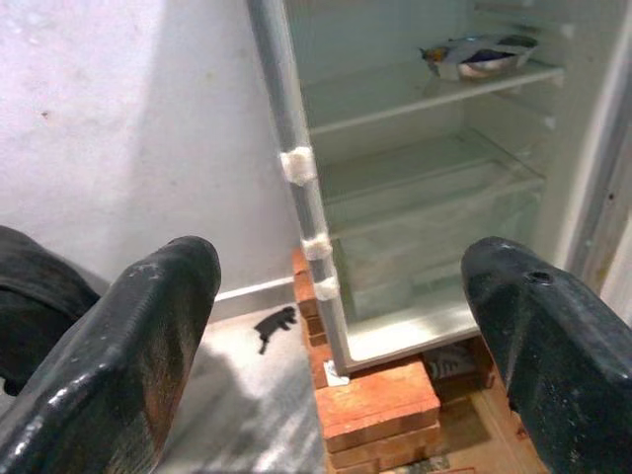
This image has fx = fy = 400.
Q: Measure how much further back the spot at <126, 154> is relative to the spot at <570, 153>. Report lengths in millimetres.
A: 258 mm
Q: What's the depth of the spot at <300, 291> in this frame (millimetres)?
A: 922 mm
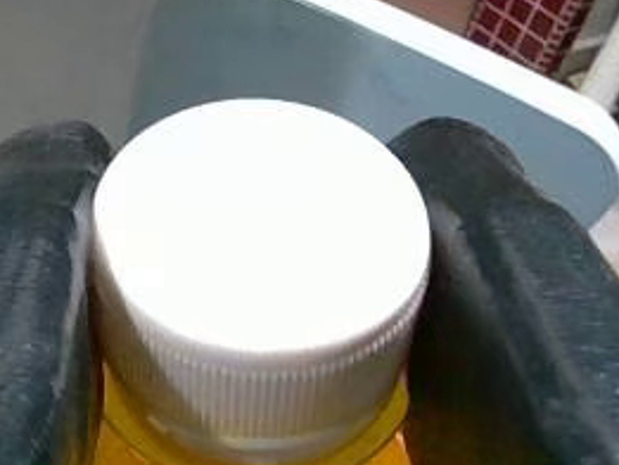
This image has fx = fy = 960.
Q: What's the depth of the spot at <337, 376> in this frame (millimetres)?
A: 75 mm
